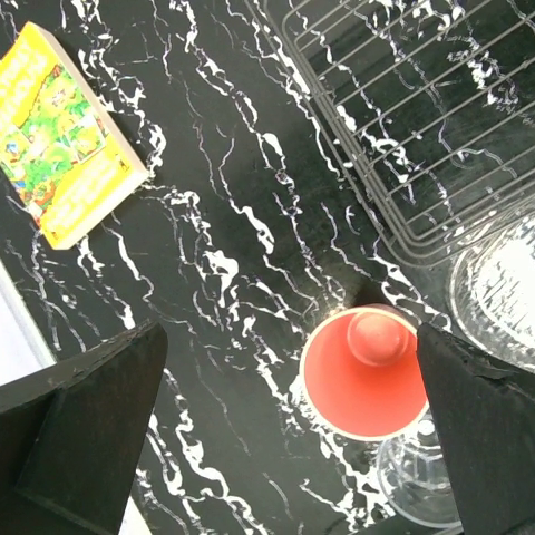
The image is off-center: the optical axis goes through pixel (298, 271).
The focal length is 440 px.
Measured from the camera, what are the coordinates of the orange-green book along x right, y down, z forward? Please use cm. (-23.7, -11.1, 44.8)
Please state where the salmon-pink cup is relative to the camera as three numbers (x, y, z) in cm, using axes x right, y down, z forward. (5.5, 8.9, 39.0)
